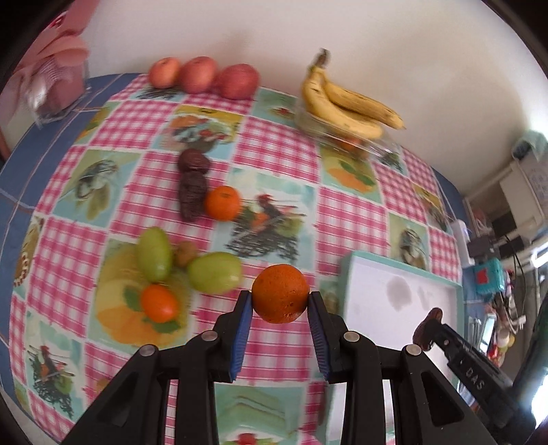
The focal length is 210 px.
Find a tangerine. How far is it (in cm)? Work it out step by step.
Pixel: (280, 289)
Opposite edges: (280, 264), (280, 322)
Size in the image = 322 − 264 = 58 px
True size ≈ 3.4 cm
Depth = focal length × true size / size in the image = 210 × 3.4 / 58 = 12.3 cm
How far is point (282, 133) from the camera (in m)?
0.311
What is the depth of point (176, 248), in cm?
18.6
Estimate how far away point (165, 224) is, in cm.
20.8
